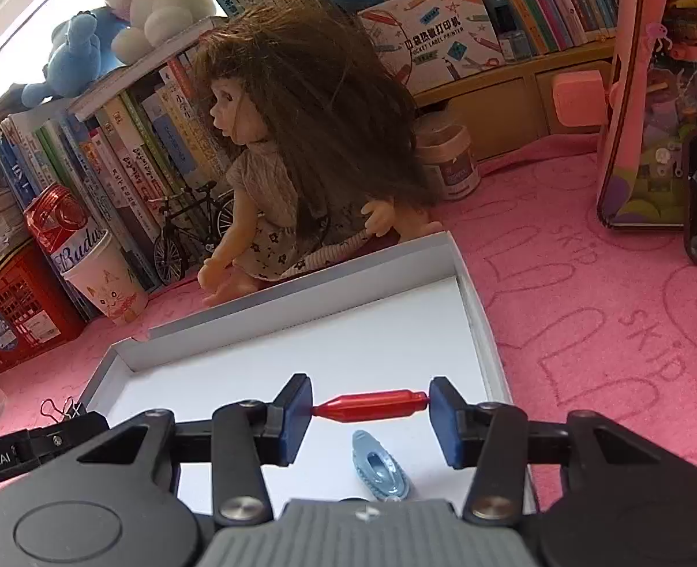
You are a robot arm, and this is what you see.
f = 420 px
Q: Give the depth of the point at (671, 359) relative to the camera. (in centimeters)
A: ~16.2 centimeters
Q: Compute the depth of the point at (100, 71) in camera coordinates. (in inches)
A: ~17.6 inches
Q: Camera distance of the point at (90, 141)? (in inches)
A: ~17.3 inches
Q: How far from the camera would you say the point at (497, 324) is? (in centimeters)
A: ~23.5 centimeters
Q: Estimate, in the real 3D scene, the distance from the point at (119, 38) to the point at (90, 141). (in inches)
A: ~5.2 inches
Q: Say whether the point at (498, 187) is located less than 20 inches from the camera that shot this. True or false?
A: true
